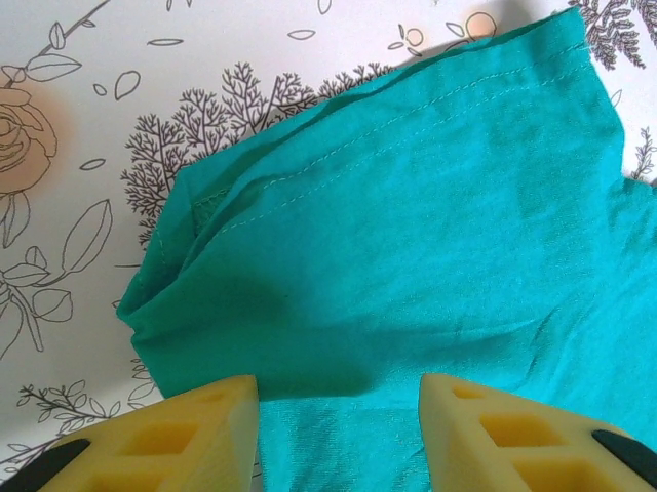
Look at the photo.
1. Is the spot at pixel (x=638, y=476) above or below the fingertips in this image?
The spot at pixel (x=638, y=476) appears below the fingertips in the image.
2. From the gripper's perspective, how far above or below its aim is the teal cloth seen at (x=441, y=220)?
Viewed through the wrist-mounted camera, the teal cloth is displaced vertically from the gripper's boresight by 24 millimeters up.
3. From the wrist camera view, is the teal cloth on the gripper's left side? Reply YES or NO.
NO.
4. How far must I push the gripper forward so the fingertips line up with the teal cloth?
Along the gripper's pointing direction, the teal cloth lies ahead of the fingertips by 48 millimeters.
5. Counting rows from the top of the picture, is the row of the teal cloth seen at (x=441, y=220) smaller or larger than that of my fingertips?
The row number is smaller for the teal cloth seen at (x=441, y=220).
